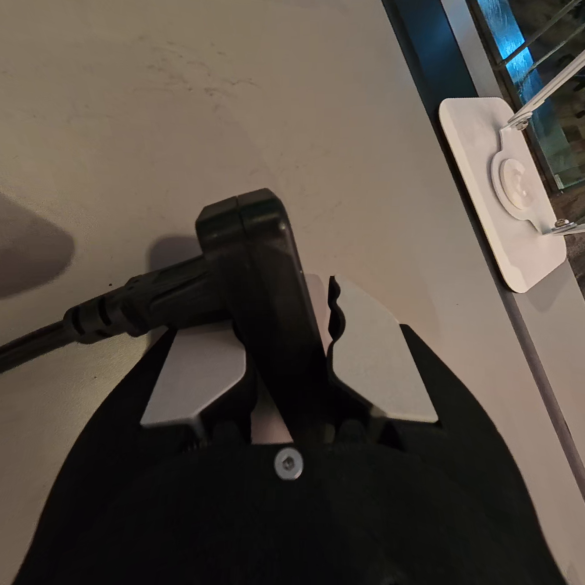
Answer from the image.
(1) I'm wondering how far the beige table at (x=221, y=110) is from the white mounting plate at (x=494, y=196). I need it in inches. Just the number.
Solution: 11.6
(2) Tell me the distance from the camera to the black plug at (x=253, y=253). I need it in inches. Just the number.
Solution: 2.6
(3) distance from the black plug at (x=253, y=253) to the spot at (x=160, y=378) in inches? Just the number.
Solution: 1.8
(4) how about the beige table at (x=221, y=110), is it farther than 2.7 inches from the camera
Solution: yes
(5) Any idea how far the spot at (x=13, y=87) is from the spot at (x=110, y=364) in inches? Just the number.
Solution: 5.6
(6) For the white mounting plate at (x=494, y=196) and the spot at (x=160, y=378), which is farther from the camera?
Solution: white mounting plate at (x=494, y=196)
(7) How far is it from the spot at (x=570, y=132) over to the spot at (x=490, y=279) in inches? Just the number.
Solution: 144.1
